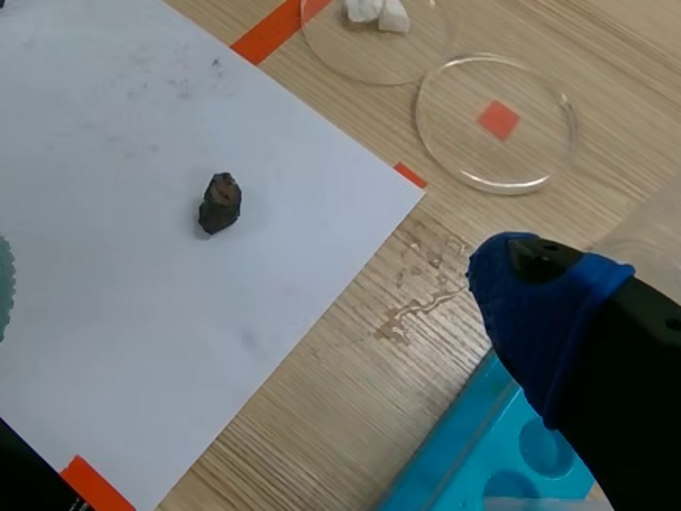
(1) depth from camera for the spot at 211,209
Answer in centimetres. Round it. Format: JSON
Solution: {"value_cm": 28}
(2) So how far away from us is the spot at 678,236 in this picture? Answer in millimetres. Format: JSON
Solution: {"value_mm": 252}
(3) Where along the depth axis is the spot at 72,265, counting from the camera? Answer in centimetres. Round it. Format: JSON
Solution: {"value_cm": 27}
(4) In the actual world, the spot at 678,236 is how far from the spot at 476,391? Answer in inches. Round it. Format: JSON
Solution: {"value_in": 4}
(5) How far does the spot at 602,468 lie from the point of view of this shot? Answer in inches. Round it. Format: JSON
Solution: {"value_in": 4}
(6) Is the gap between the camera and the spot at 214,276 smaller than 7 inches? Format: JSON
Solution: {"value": false}
